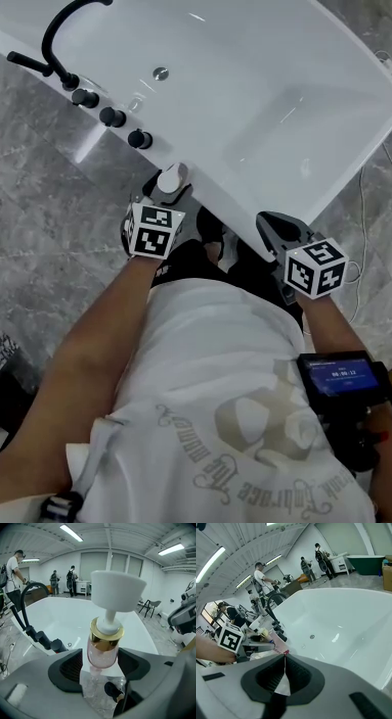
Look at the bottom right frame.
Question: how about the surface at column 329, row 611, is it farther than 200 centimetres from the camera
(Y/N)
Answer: N

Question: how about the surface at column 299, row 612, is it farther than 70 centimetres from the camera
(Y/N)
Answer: Y

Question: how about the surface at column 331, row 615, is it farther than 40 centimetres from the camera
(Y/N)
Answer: Y

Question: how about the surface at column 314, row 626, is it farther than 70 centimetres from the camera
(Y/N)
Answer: Y

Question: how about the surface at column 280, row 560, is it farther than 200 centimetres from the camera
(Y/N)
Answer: Y

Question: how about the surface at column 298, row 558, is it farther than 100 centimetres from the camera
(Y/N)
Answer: Y

